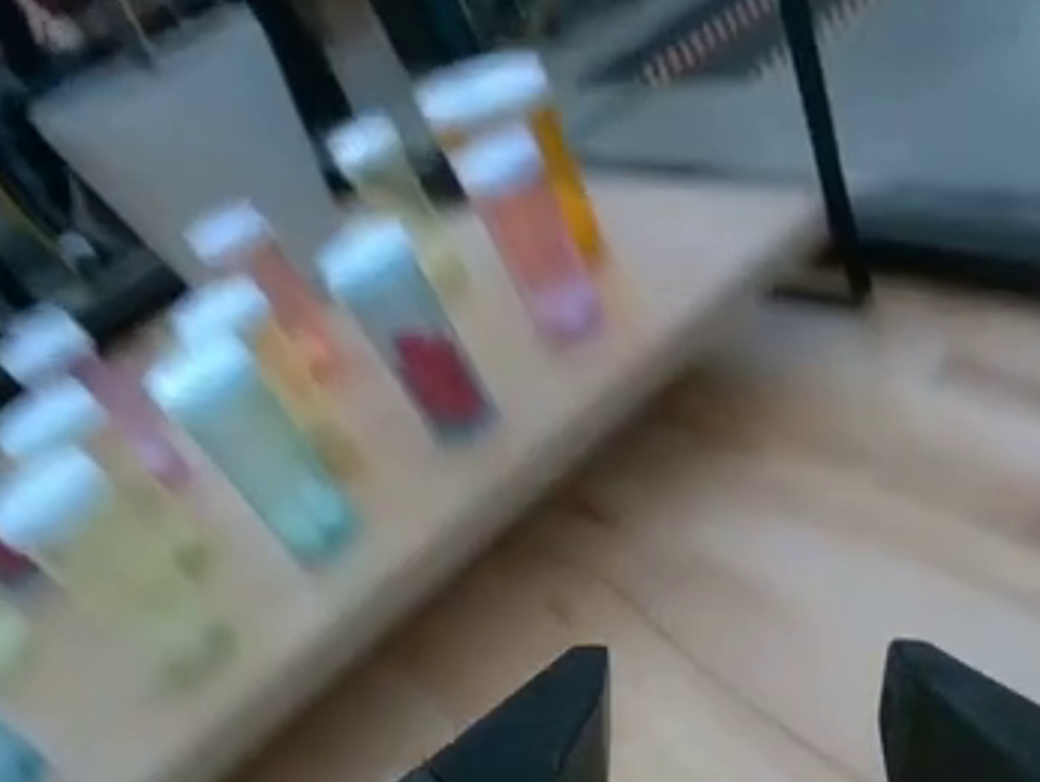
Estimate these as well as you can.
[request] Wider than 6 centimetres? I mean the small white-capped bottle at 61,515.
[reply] Nope.
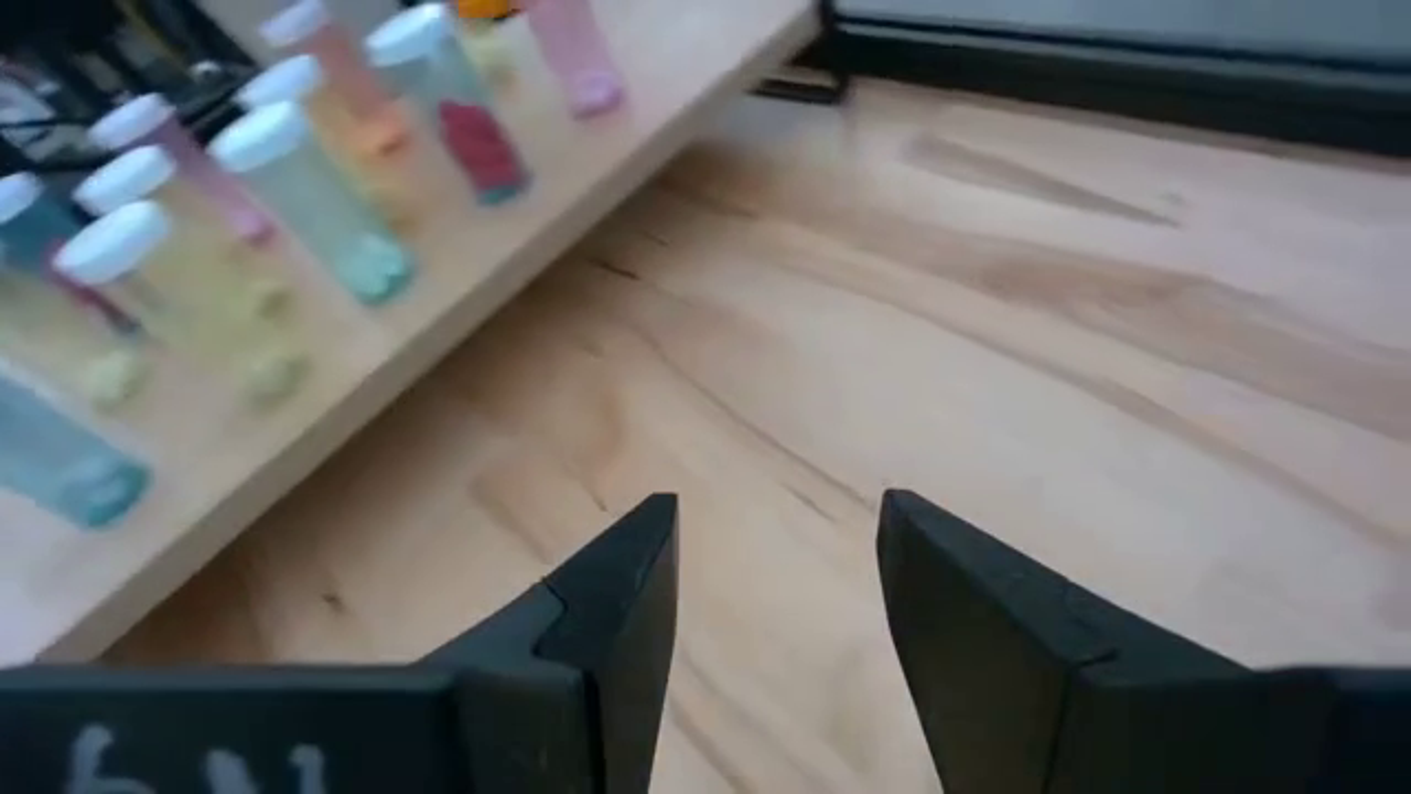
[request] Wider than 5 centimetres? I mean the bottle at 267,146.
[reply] Nope.
